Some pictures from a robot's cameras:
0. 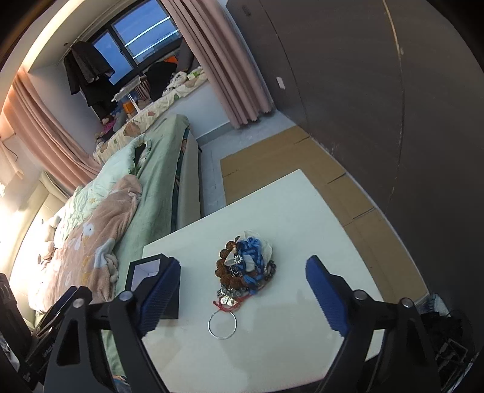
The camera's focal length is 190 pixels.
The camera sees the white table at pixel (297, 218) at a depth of thirty-two centimetres.
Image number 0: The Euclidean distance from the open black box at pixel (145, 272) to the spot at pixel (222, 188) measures ninety-one centimetres.
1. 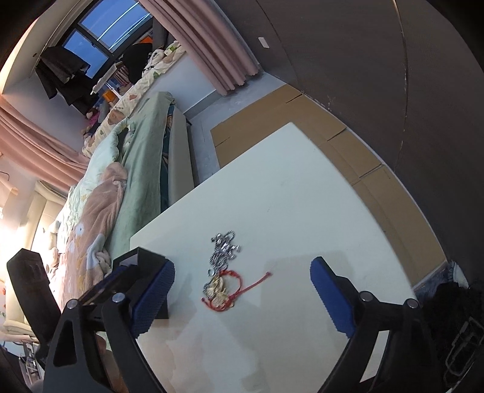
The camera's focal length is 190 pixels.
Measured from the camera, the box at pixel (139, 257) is twenty-six centimetres away.
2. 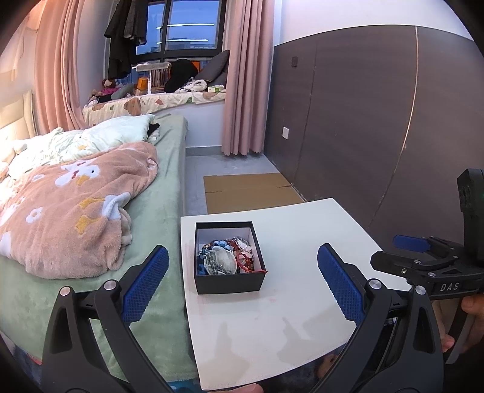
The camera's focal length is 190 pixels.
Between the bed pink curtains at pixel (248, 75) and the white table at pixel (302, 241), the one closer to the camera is the white table.
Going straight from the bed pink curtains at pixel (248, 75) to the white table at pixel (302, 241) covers one hundred fifty-six centimetres.
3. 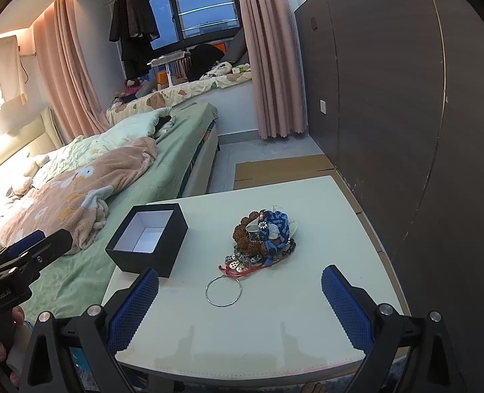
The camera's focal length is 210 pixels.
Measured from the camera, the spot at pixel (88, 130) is one hundred sixty-eight centimetres away.
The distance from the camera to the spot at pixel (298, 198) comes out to forty centimetres.
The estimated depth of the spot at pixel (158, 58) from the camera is one hundred fifty-four centimetres.
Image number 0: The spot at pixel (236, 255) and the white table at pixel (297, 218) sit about twelve centimetres from each other.
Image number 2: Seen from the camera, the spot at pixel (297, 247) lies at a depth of thirty-eight centimetres.
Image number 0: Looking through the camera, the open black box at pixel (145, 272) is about thirty-eight centimetres away.
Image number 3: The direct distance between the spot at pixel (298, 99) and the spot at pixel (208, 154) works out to ninety-four centimetres.
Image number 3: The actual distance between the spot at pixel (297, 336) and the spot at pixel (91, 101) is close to two hundred forty centimetres.
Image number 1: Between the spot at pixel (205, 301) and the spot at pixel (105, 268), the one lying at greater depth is the spot at pixel (105, 268).
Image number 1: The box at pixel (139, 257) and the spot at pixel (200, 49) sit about one hundred fifty-one centimetres from each other.
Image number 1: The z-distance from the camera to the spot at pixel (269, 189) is twenty-six centimetres.
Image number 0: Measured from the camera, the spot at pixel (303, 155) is one hundred nine centimetres away.
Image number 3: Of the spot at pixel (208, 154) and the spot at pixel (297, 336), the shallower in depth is the spot at pixel (297, 336).
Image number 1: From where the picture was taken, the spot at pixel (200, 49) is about one hundred two centimetres away.
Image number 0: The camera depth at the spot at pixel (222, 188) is one hundred twenty-four centimetres.
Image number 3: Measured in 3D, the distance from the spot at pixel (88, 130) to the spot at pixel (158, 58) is one hundred six centimetres.
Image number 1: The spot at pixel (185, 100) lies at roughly one hundred forty-seven centimetres from the camera.
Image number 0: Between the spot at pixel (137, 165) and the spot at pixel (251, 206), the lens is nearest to the spot at pixel (251, 206).
